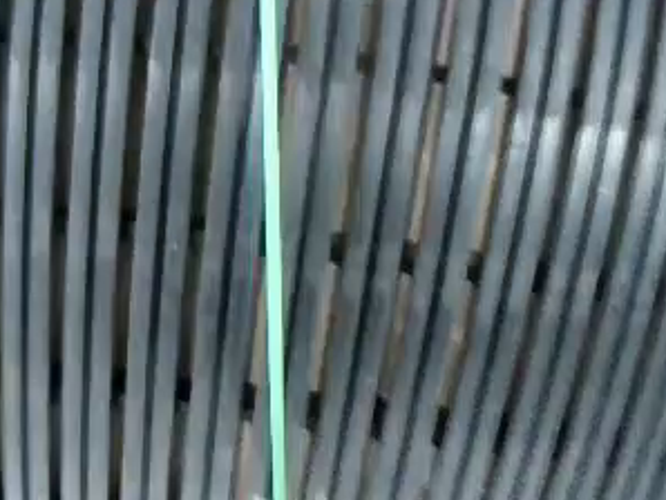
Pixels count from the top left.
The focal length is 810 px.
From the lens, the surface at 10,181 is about 17 cm away.
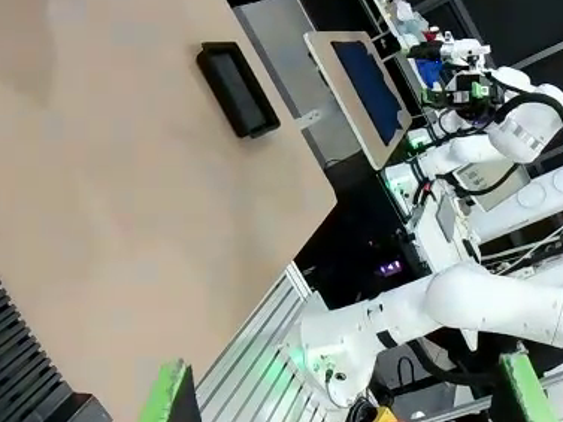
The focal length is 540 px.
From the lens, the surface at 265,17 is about 384 cm away.
